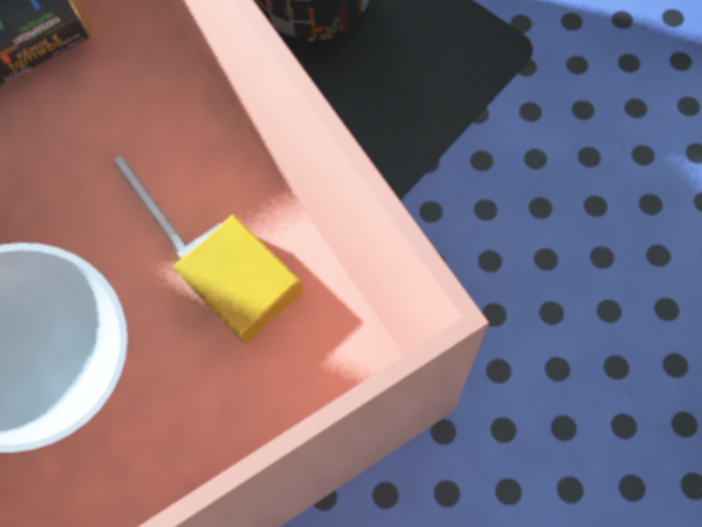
Operator: I'm wondering how far the bowl at (28, 346) is from point (249, 452).
A) 12.3 inches
B) 2.5 inches
C) 27.1 inches
D) 5.6 inches
Robot: D
Operator: distance the hex key at (157, 209) and point (276, 467)
A) 15.7 inches
B) 9.5 inches
Robot: B
Operator: Not the pixel distance, the real one: how far is point (586, 352) from the block at (239, 279)?
A) 7.7 inches
B) 66.3 inches
C) 15.8 inches
D) 32.4 inches
Robot: A
Operator: I want to know how far the bowl at (28, 346) is from the camera.
A) 24.4 inches
B) 14.3 inches
Robot: B
Operator: Which of point (276, 467) and the hex key at (157, 209) is at the front, depth-wise?
A) the hex key at (157, 209)
B) point (276, 467)
Robot: B
